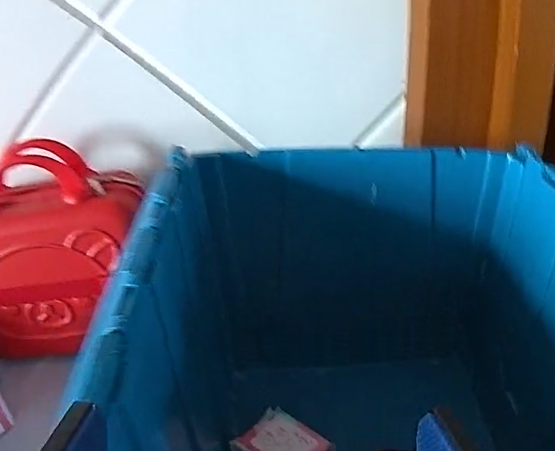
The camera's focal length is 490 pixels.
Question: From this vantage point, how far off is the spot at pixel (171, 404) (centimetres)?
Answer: 31.2 centimetres

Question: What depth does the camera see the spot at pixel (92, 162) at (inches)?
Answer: 27.3 inches

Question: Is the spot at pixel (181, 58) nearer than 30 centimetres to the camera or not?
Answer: No

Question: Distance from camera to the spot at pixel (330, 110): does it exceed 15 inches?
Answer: Yes

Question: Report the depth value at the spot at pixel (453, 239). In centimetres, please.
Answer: 56.3 centimetres

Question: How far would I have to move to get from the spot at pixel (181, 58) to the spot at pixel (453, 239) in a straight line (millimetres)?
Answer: 433 millimetres

